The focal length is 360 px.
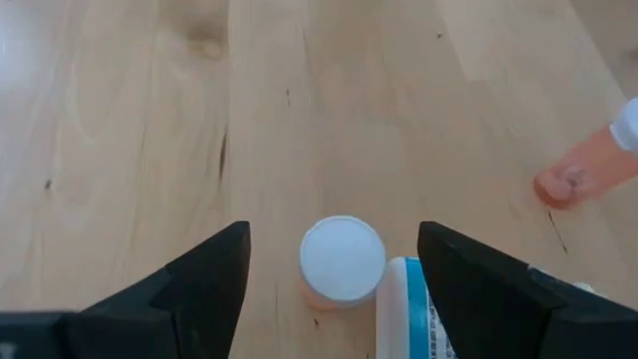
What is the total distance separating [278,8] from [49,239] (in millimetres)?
187

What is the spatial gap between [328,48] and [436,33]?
0.071m

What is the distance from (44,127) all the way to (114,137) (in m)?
0.040

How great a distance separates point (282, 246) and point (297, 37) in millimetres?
134

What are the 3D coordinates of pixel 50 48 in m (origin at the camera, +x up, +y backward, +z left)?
(0.080, -0.212, 0.164)

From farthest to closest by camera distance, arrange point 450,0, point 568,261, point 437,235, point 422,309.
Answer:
point 450,0 > point 568,261 > point 422,309 > point 437,235

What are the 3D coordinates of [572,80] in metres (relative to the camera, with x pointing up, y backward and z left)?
(0.061, -0.225, -0.154)

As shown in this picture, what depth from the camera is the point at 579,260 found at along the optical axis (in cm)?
17.6

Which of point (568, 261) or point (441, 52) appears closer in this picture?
point (568, 261)

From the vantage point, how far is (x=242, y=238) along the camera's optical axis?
0.315 feet

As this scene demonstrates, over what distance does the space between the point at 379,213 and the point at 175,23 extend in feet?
0.571

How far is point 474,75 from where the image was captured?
22.1 centimetres

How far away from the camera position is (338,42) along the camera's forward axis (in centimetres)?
22.7

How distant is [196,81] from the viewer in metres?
0.207

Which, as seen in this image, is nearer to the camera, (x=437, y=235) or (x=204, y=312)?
(x=204, y=312)

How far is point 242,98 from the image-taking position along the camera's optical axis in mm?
204

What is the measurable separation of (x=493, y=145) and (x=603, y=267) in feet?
0.252

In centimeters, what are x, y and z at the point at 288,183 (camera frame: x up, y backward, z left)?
(-0.2, -18.3, 1.6)

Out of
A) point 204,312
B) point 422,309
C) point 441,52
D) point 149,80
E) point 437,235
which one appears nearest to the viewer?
point 204,312

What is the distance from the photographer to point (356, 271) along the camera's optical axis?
0.347ft

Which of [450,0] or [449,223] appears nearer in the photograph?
[449,223]

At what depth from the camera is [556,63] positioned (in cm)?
23.0

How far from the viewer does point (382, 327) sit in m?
0.156
